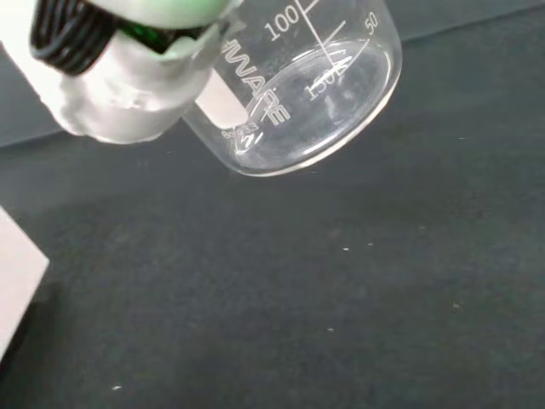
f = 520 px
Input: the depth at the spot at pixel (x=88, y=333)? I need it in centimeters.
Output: 20.5 cm
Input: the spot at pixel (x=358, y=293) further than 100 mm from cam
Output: Yes
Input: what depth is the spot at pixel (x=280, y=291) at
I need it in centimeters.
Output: 19.2 cm
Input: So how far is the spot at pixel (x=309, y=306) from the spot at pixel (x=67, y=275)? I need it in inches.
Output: 4.6 in
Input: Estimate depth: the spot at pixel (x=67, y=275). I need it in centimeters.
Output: 23.6 cm
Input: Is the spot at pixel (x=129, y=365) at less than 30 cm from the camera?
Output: Yes
